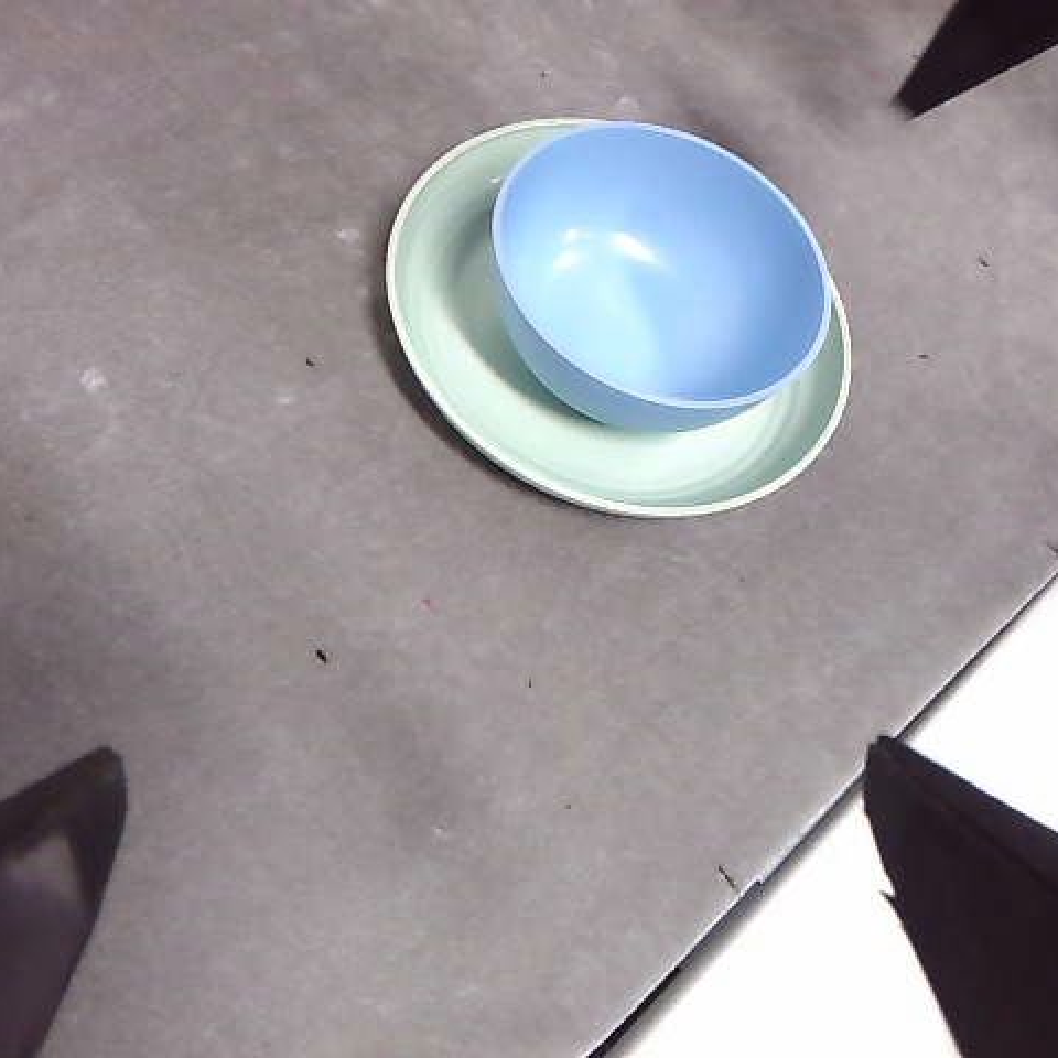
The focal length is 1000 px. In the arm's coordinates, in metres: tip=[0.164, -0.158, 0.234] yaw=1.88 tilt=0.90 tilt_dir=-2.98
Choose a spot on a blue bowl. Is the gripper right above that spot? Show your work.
Blue bowl: pixel (662, 265)
Where the gripper would land: (378, 976)
Gap right in the image ≈ 0.106 m
Gap up in the image ≈ 0.286 m
Image right, in the arm's axes = (cos(yaw), sin(yaw)) = (cos(1.88), sin(1.88)) = (-0.304, 0.953)
Image up, in the arm's axes = (-sin(yaw), cos(yaw)) = (-0.953, -0.304)
Move = gap right · image right + gap up · image up = 0.106 · (-0.304, 0.953) + 0.286 · (-0.953, -0.304) = (-0.305, 0.014) m
Target = tip + move = (0.164, -0.158) + (-0.305, 0.014) = (-0.141, -0.144) m
Distance to move = √((-0.305)² + 0.014²) = 0.305 m
Lined up (within 0.02 m)? 0.305 ≥ 0.02, so no
